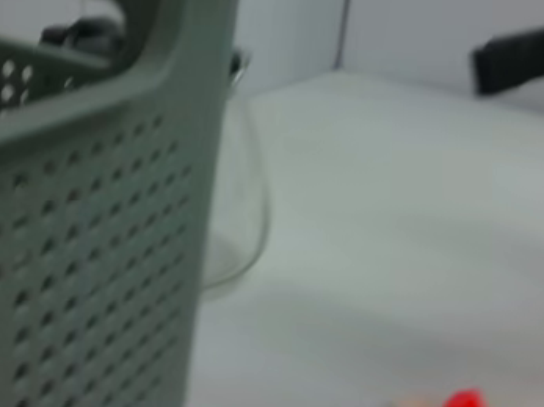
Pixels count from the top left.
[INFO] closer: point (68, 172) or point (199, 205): Point (68, 172)
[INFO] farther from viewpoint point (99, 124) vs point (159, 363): Point (159, 363)
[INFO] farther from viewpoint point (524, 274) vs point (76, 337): Point (524, 274)
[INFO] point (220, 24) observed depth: 28.6 cm
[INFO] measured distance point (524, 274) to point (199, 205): 29.7 cm
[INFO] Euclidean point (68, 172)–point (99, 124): 1.6 cm
